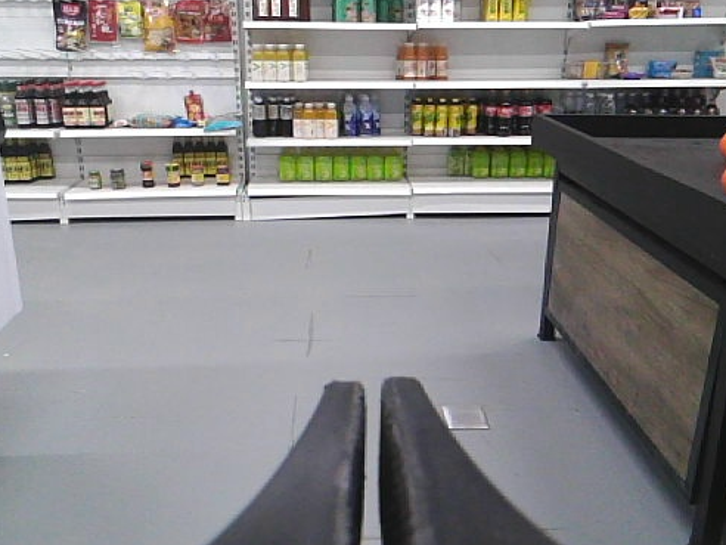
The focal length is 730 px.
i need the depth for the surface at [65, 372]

Estimated at 226.0 cm.

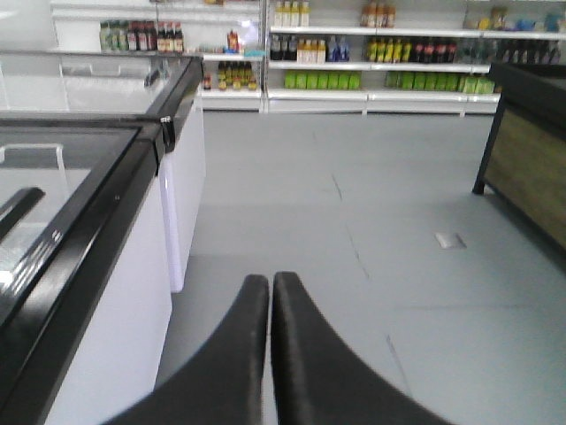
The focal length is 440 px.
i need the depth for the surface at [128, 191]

Estimated at 66.9 cm.

